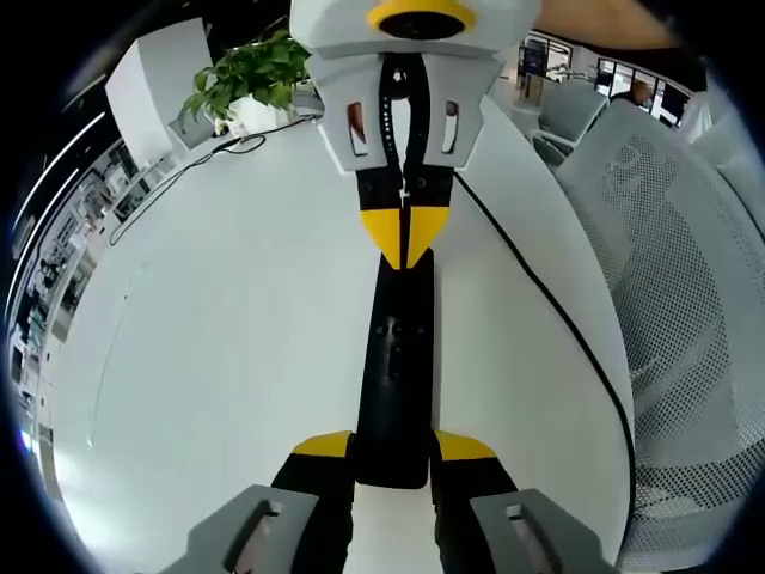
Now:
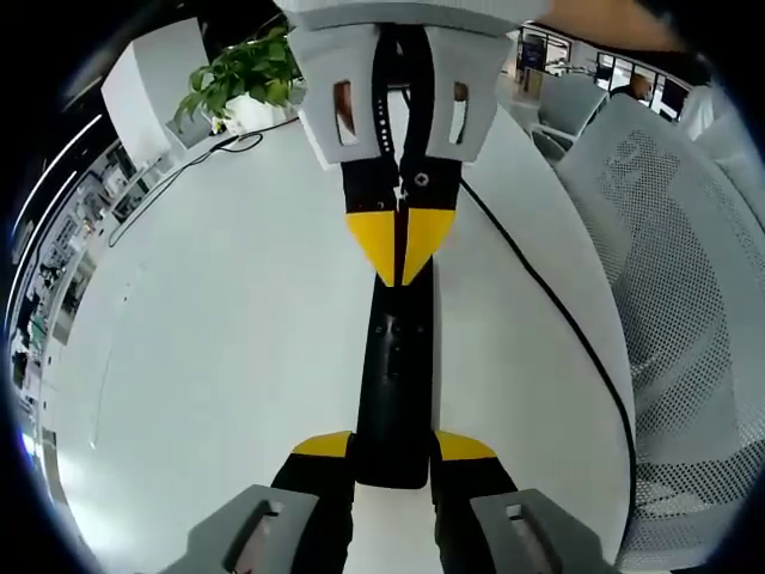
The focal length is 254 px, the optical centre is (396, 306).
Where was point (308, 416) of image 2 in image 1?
[309, 415]
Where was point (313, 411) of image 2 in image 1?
[314, 411]
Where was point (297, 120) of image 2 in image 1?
[300, 123]
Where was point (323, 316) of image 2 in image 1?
[324, 316]
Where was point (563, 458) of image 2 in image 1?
[562, 459]
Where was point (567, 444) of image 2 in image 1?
[566, 444]
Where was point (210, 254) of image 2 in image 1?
[212, 253]
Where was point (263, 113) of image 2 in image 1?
[266, 115]
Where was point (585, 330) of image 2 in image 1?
[583, 332]
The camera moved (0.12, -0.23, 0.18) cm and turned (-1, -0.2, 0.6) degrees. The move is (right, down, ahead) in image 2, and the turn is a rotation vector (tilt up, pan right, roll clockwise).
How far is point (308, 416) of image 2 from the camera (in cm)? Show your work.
Match in image 1: (309, 415)
Lens distortion: too large to triangulate
Depth by eye ≈ 13.6 cm
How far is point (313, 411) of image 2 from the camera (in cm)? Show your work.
Match in image 1: (314, 411)
Lens distortion: too large to triangulate
Depth by eye ≈ 13.8 cm
